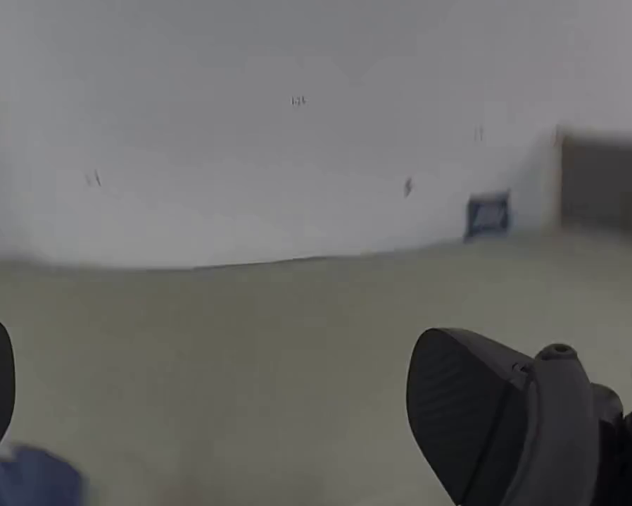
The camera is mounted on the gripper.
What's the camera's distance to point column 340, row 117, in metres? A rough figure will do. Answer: 1.15
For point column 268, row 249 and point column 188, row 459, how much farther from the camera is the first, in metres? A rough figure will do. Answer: 0.74
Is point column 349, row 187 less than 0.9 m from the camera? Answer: No
